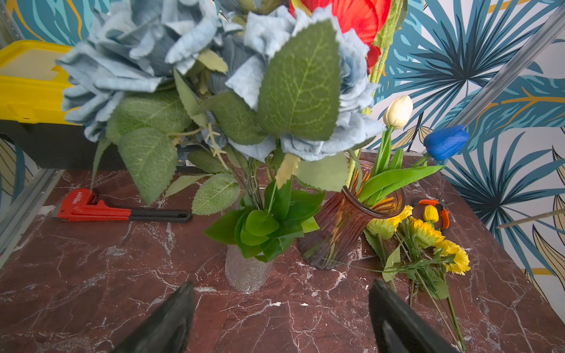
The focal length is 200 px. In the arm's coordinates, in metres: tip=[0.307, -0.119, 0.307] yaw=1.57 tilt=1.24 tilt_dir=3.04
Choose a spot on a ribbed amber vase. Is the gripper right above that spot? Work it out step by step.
Ribbed amber vase: pixel (342, 231)
Spot straight below the gripper: (229, 346)
Gap right in the image ~ 0.146 m
Gap up in the image ~ 0.129 m
Image right, in the arm's axes = (cos(yaw), sin(yaw)) = (cos(1.57), sin(1.57)) = (0.001, 1.000)
Image up, in the arm's axes = (-sin(yaw), cos(yaw)) = (-1.000, 0.001)
Move = gap right * image right + gap up * image up = 0.146 * (0.001, 1.000) + 0.129 * (-1.000, 0.001) = (-0.129, 0.146) m
New position = tip + move = (0.307, -0.119) + (-0.129, 0.146) = (0.178, 0.027) m
Length of the move = sqrt((-0.129)**2 + 0.146**2) = 0.195 m
Lined up (within 0.02 m)? 0.195 >= 0.02, so no
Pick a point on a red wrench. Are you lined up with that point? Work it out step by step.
Red wrench: pixel (92, 210)
Spot straight below the gripper: (229, 346)
Gap right in the image ~ -0.280 m
Gap up in the image ~ 0.179 m
Image right, in the arm's axes = (cos(yaw), sin(yaw)) = (cos(1.57), sin(1.57)) = (0.001, 1.000)
Image up, in the arm's axes = (-sin(yaw), cos(yaw)) = (-1.000, 0.001)
Move = gap right * image right + gap up * image up = -0.280 * (0.001, 1.000) + 0.179 * (-1.000, 0.001) = (-0.179, -0.280) m
New position = tip + move = (0.307, -0.119) + (-0.179, -0.280) = (0.128, -0.399) m
Length of the move = sqrt((-0.179)**2 + (-0.280)**2) = 0.332 m
Lined up (within 0.02 m)? 0.332 >= 0.02, so no
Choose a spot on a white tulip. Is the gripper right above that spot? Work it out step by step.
White tulip: pixel (398, 111)
Spot straight below the gripper: (229, 346)
Gap right in the image ~ 0.172 m
Gap up in the image ~ 0.227 m
Image right, in the arm's axes = (cos(yaw), sin(yaw)) = (cos(1.57), sin(1.57)) = (0.001, 1.000)
Image up, in the arm's axes = (-sin(yaw), cos(yaw)) = (-1.000, 0.001)
Move = gap right * image right + gap up * image up = 0.172 * (0.001, 1.000) + 0.227 * (-1.000, 0.001) = (-0.227, 0.172) m
New position = tip + move = (0.307, -0.119) + (-0.227, 0.172) = (0.080, 0.053) m
Length of the move = sqrt((-0.227)**2 + 0.172**2) = 0.285 m
Lined up (within 0.02 m)? 0.285 >= 0.02, so no
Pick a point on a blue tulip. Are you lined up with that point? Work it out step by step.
Blue tulip: pixel (445, 142)
Spot straight below the gripper: (229, 346)
Gap right in the image ~ 0.201 m
Gap up in the image ~ 0.159 m
Image right, in the arm's axes = (cos(yaw), sin(yaw)) = (cos(1.57), sin(1.57)) = (0.001, 1.000)
Image up, in the arm's axes = (-sin(yaw), cos(yaw)) = (-1.000, 0.001)
Move = gap right * image right + gap up * image up = 0.201 * (0.001, 1.000) + 0.159 * (-1.000, 0.001) = (-0.159, 0.201) m
New position = tip + move = (0.307, -0.119) + (-0.159, 0.201) = (0.148, 0.082) m
Length of the move = sqrt((-0.159)**2 + 0.201**2) = 0.256 m
Lined up (within 0.02 m)? 0.256 >= 0.02, so no
